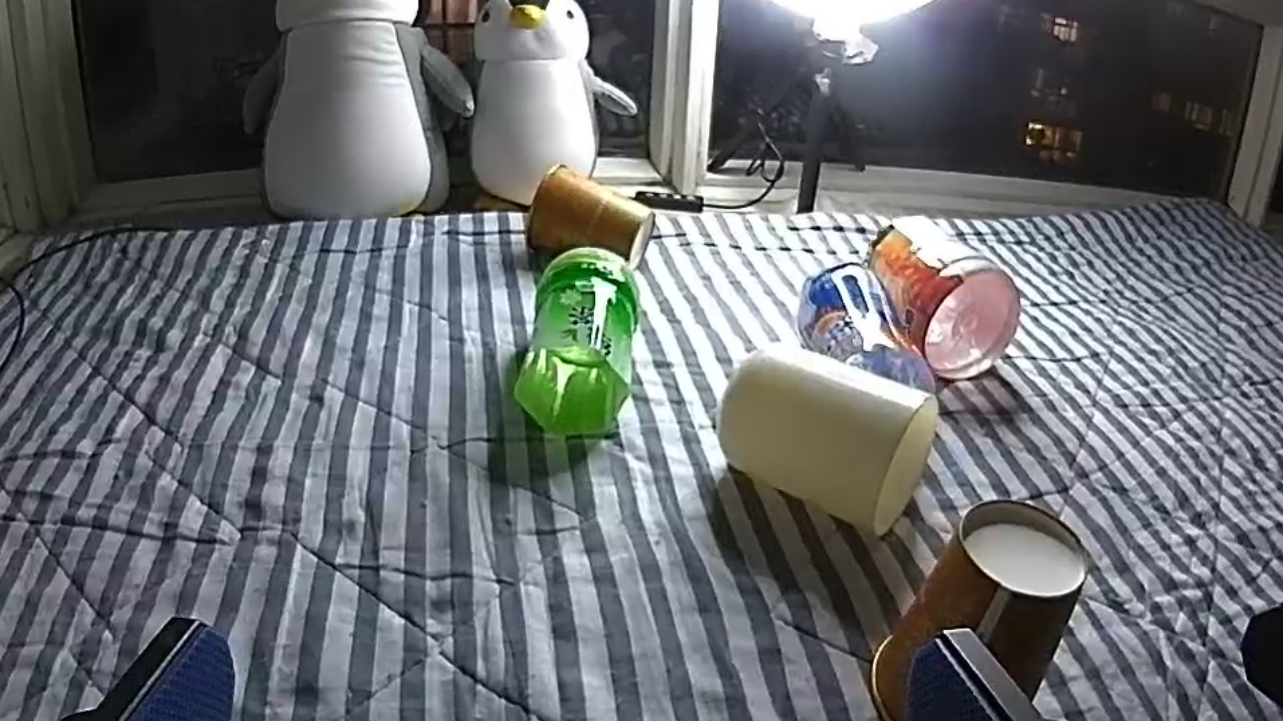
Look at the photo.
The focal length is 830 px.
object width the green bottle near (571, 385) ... 54 mm
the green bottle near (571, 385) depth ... 438 mm
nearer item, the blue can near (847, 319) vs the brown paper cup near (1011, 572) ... The brown paper cup
